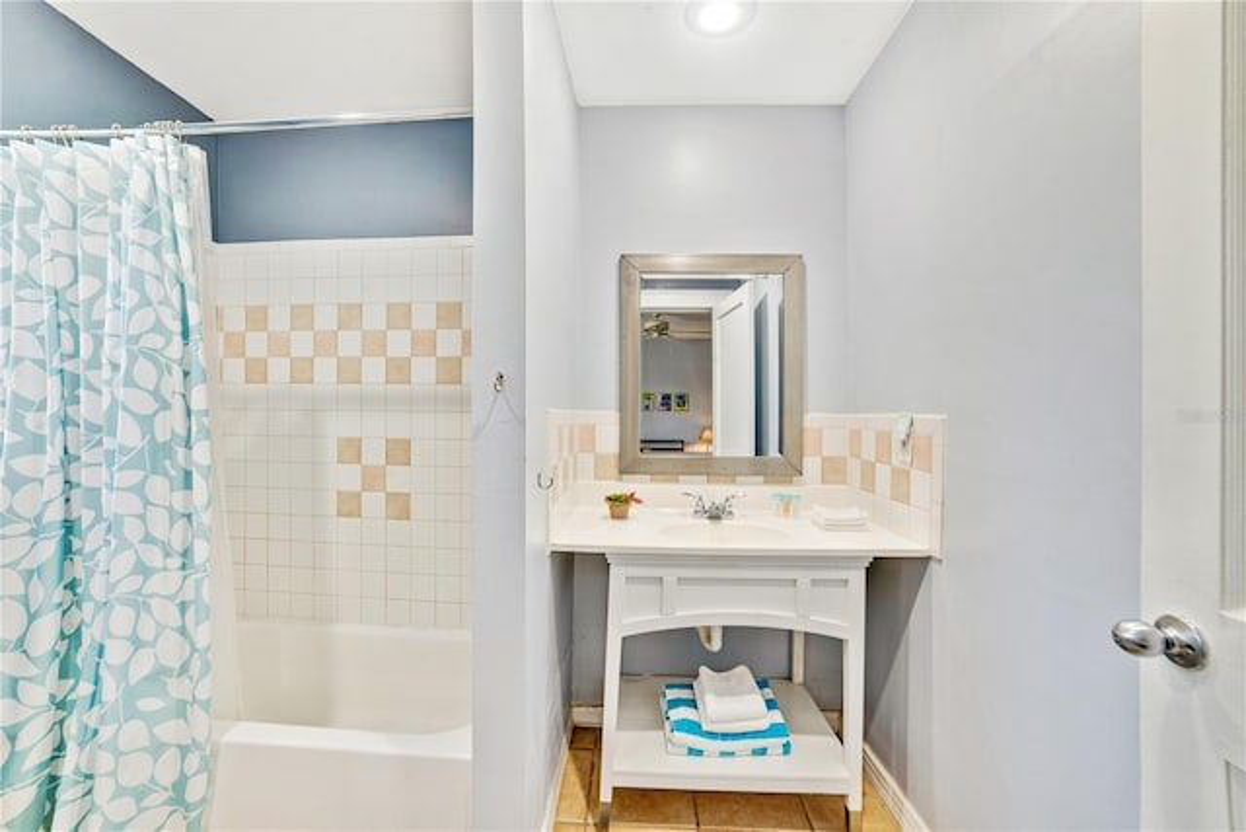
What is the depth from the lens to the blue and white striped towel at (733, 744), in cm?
150.9
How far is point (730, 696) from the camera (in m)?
1.601
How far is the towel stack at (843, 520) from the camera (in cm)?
165.1
